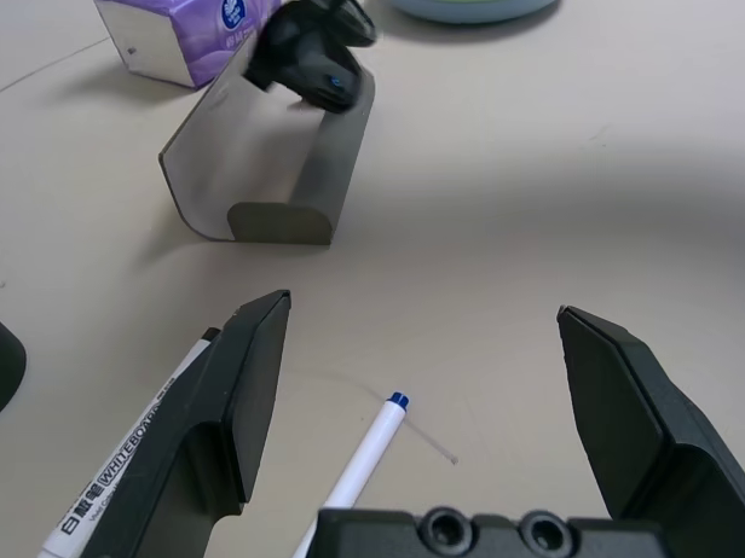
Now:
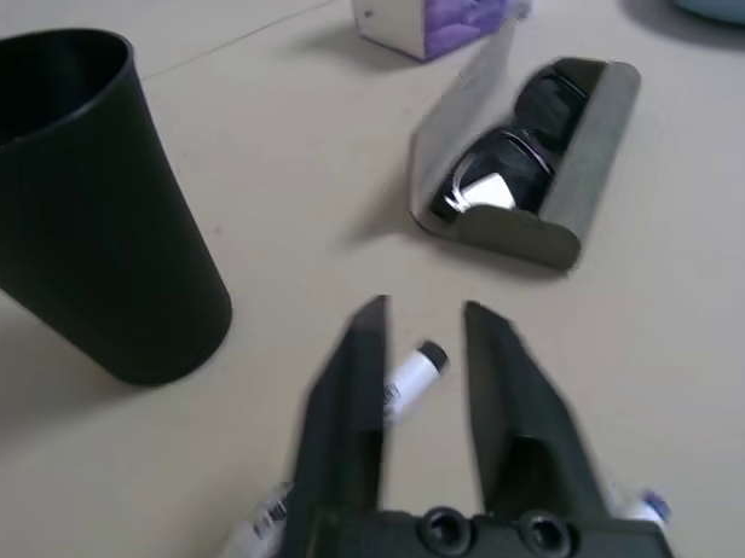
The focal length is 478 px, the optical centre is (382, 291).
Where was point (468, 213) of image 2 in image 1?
[231, 212]
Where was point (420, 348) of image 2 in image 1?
[203, 336]
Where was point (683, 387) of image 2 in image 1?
[426, 312]
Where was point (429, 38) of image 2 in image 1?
[193, 66]
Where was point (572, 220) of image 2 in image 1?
[318, 200]
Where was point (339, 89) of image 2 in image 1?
[114, 126]
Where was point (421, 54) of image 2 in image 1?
[191, 82]
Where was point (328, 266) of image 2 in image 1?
[119, 290]
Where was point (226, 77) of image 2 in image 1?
out of view
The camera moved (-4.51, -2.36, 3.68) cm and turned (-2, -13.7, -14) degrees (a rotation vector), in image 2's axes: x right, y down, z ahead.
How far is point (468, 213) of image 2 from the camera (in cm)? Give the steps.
Same point in image 1: (231, 212)
Lens distortion: small
With the camera's turn undone = (231, 212) rotated by (2, 13.7, 14) degrees = (373, 179)
Parallax in x = 373 - 468 = -95 px
Pixels from centre = 373 - 382 = -9 px
Depth = (focal length * move right - pixels from centre * move ahead) / parallax = (478 * (-4.51) - (-9) * 3.68) / (-95) = (-2155.78 - (-33.12)) / (-95) = -2122.66 / (-95) = 22.3 cm
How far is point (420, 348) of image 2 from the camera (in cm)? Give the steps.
Same point in image 1: (203, 336)
Lens distortion: small
With the camera's turn undone = (203, 336) rotated by (2, 13.7, 14) degrees = (321, 289)
Parallax in x = 321 - 420 = -99 px
Pixels from centre = 321 - 382 = -61 px
Depth = (focal length * move right - pixels from centre * move ahead) / parallax = (478 * (-4.51) - (-61) * 3.68) / (-99) = (-2155.78 - (-224.48)) / (-99) = -1931.3 / (-99) = 19.5 cm
